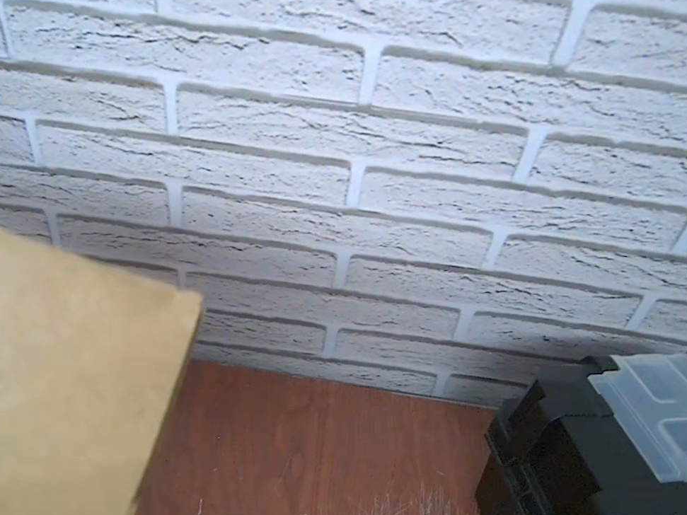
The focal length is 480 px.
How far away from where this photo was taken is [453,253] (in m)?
0.47

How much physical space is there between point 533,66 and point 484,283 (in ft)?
0.63

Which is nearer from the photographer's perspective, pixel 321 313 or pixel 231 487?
pixel 231 487

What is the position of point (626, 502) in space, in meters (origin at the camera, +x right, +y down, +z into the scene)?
(0.171, 0.140, 0.296)

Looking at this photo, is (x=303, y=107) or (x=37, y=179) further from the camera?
(x=37, y=179)

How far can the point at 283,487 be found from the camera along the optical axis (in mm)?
448

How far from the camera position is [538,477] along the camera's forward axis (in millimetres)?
354

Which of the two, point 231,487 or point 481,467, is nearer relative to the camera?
point 231,487

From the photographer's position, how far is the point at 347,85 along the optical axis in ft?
1.26

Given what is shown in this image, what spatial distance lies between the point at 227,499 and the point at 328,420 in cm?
13.7

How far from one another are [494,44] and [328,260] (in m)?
0.22

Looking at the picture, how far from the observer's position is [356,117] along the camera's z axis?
1.305 feet

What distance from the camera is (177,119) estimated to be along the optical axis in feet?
1.30

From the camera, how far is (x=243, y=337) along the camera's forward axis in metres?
0.53

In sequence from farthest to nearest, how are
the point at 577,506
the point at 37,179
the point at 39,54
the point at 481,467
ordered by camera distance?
the point at 481,467 > the point at 37,179 > the point at 39,54 > the point at 577,506

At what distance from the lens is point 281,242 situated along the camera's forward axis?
18.19 inches

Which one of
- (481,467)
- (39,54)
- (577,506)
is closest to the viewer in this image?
(577,506)

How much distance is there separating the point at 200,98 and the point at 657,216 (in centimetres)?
40.8

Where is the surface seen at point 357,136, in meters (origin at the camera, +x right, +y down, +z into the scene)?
(0.010, -0.094, 0.407)

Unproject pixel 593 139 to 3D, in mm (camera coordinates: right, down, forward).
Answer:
(202, -89, 410)

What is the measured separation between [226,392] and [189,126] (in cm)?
27.5

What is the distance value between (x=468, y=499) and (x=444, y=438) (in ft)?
0.22

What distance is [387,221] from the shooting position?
0.45 metres
